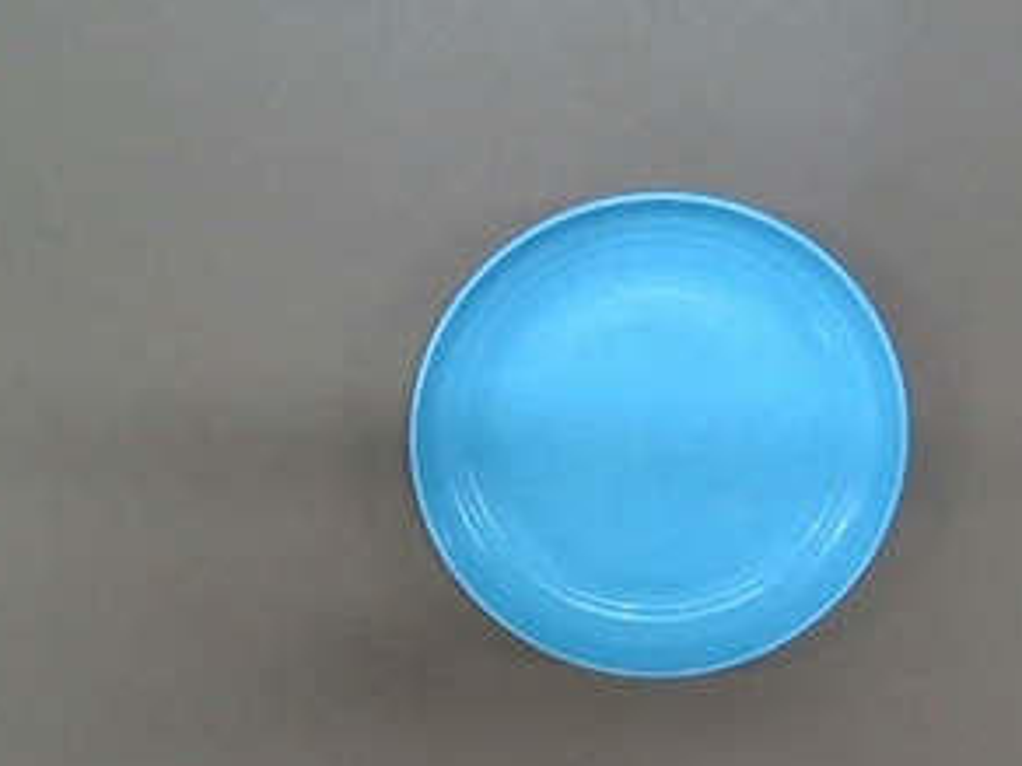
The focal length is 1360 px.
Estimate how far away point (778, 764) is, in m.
0.60
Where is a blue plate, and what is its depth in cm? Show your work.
Position in the image: (659, 438)
Endpoints: (411, 435), (908, 435)
Span in pixels = 908 - 411 = 497 px
Actual span ≈ 19.7 cm
Depth = focal length × actual span / span in pixels = 1360 × 19.7 / 497 = 53.9 cm
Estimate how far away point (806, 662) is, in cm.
58.7
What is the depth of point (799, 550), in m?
0.56
